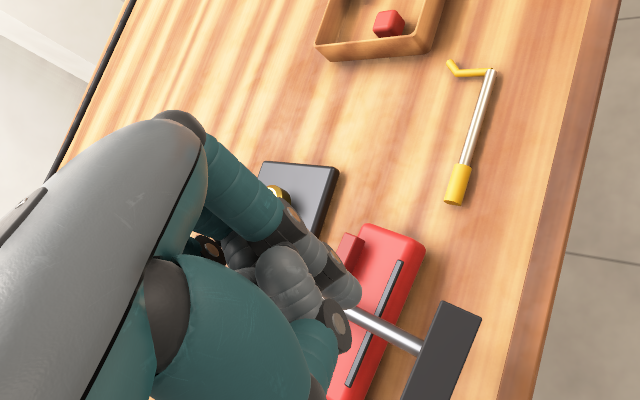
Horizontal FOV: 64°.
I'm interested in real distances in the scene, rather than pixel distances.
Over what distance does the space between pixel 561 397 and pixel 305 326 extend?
3.628 feet

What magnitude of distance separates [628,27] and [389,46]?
0.937m

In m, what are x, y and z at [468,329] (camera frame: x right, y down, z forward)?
(0.119, 0.103, 0.411)

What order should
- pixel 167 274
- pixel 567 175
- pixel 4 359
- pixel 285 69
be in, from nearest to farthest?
pixel 4 359
pixel 167 274
pixel 567 175
pixel 285 69

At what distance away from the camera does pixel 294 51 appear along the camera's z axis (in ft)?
2.538

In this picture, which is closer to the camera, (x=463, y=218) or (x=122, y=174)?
(x=122, y=174)

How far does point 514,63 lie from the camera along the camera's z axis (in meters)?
0.541

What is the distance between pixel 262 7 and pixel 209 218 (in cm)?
77.6

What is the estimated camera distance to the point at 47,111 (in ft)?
8.378

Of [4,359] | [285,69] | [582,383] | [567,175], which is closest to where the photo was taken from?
[4,359]

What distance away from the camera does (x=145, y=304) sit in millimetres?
92

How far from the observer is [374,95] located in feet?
2.115

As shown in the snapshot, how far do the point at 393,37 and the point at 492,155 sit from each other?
0.190m

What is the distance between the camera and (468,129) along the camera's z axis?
0.535m

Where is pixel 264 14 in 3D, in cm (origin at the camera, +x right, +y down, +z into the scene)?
(-9.3, -30.9, 85.7)

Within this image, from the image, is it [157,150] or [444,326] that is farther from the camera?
[444,326]

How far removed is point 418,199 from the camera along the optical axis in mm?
553

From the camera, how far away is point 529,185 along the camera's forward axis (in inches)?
19.11

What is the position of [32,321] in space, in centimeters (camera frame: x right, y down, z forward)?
(-4.2, 1.8, 7.5)

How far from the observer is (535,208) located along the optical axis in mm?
475

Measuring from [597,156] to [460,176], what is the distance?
0.834 metres

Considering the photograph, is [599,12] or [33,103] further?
[33,103]

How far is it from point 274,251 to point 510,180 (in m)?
0.400
